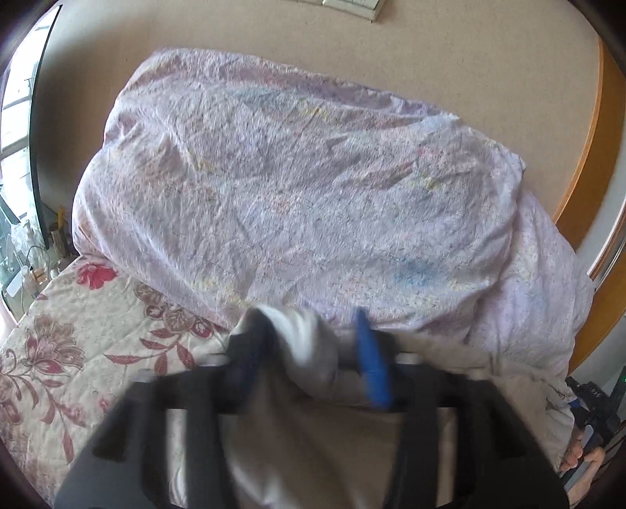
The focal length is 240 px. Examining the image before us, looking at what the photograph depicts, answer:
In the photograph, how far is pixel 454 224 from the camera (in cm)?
25.8

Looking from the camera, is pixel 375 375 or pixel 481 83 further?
pixel 481 83

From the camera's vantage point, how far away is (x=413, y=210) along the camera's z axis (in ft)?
0.860

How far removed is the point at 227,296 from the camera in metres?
0.246

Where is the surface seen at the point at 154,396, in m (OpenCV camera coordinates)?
(-0.048, 0.043, 0.053)

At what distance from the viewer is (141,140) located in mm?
229

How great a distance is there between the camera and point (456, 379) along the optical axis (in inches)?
2.46

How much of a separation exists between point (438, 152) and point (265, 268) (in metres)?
0.251

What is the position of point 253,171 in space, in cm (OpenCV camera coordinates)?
(-6.5, -9.5, 25.3)

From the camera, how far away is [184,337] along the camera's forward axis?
0.808ft

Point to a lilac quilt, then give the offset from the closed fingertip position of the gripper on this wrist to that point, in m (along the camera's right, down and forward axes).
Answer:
(297, 188), offset (-0.016, -0.111, 0.132)

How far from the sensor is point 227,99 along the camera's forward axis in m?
0.235

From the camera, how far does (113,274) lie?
10.11 inches

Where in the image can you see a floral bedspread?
[78, 352]

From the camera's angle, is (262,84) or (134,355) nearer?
(134,355)

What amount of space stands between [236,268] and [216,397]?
20.5cm

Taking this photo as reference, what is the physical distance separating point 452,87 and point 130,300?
1.880 feet

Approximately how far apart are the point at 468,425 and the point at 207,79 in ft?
1.271

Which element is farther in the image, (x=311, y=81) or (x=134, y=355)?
(x=311, y=81)
